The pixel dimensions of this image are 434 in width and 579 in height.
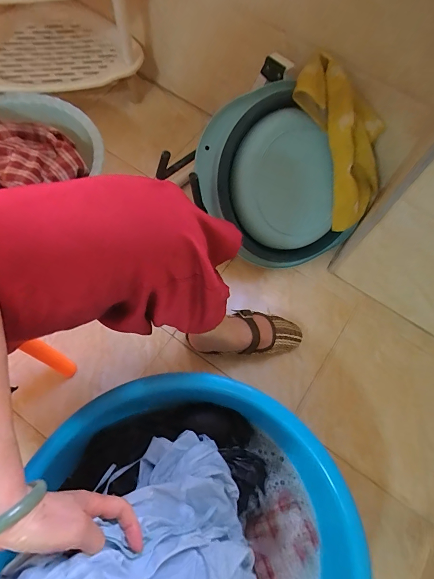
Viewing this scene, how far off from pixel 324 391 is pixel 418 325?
0.889ft

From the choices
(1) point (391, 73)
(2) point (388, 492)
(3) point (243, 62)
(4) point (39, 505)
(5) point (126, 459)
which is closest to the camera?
(4) point (39, 505)

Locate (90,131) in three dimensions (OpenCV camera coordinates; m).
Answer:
(-0.288, -0.362, 0.763)

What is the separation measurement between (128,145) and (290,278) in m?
0.558

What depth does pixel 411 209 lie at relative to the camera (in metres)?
0.545

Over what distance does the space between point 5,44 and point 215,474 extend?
1.136m

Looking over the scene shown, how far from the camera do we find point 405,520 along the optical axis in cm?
61.7

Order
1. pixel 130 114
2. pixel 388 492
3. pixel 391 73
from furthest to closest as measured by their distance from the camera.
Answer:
1. pixel 130 114
2. pixel 391 73
3. pixel 388 492

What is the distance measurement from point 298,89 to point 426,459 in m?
0.760

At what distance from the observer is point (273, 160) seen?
65.7 centimetres

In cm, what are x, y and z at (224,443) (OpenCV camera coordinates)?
(1.3, 26.0, 56.4)

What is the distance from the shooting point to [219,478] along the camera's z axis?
1.610 feet

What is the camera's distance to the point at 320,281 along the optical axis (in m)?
0.784

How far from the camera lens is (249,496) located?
0.533 metres

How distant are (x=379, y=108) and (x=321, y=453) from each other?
70.8 centimetres

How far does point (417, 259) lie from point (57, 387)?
0.738 metres

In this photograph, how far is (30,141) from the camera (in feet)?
2.390

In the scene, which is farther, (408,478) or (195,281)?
(408,478)

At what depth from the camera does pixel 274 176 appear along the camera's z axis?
2.225 feet

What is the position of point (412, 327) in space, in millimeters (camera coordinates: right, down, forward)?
(442, 85, 754)

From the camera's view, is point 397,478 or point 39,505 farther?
point 397,478

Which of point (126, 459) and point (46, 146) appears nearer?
point (126, 459)

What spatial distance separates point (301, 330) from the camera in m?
0.734
